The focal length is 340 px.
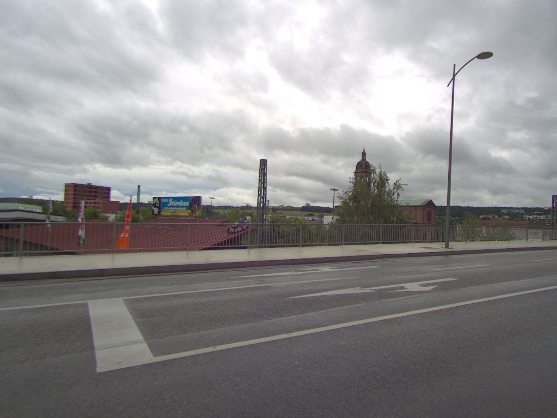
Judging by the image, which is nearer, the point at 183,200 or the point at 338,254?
the point at 338,254

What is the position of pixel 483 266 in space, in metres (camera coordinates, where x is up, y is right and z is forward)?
(-1.37, 5.09, 8.38)

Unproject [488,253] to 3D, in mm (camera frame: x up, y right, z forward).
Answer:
(-1653, 8148, 13125)

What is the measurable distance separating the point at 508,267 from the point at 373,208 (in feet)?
65.8

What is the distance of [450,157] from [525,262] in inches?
317

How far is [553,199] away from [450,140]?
36.5m

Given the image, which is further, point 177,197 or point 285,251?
point 177,197

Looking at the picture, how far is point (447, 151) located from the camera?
652 inches

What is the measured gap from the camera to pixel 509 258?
11.3 meters

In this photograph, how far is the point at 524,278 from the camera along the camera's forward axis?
6.49m

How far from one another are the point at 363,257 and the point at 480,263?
3.00m

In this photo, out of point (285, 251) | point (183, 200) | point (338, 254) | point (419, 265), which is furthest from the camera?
point (183, 200)

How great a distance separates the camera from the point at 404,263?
8.33 metres

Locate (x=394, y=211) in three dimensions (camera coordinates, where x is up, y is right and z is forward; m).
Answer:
(-0.19, 9.38, 27.51)

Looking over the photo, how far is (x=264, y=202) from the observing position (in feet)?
71.5

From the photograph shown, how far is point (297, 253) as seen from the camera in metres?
10.0

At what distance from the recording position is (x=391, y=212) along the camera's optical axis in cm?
2753

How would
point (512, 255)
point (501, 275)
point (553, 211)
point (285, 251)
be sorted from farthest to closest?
1. point (553, 211)
2. point (512, 255)
3. point (285, 251)
4. point (501, 275)

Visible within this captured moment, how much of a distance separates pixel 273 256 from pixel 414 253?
582cm

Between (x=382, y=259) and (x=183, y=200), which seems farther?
(x=183, y=200)

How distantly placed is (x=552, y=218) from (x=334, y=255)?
45669 mm

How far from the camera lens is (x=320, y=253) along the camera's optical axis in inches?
398

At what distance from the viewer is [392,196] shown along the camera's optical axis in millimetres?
26509
